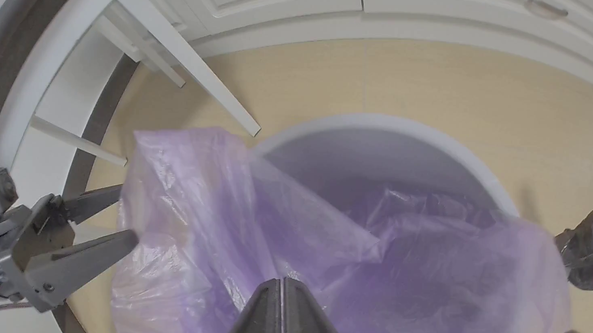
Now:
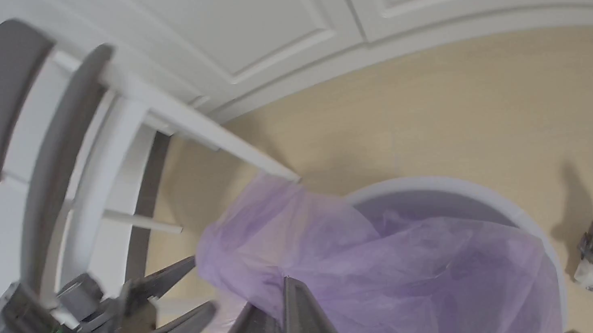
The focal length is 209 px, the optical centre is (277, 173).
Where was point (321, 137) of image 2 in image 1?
[290, 92]
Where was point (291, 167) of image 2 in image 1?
[254, 117]
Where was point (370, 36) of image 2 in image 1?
[368, 6]
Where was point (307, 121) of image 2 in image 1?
[281, 74]
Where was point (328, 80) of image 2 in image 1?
[314, 40]
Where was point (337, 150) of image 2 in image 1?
[303, 108]
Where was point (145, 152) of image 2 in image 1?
[107, 75]
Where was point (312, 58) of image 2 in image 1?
[304, 11]
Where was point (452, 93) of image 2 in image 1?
[432, 85]
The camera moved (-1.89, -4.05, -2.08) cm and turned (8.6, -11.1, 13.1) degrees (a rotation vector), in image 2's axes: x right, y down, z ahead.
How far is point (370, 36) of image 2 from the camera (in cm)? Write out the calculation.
In image 1: (368, 6)
Lens distortion: too large to triangulate
Depth ≈ 37.7 cm
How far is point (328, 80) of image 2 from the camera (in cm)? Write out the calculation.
In image 1: (314, 40)
Lens distortion: too large to triangulate
Depth ≈ 53.2 cm
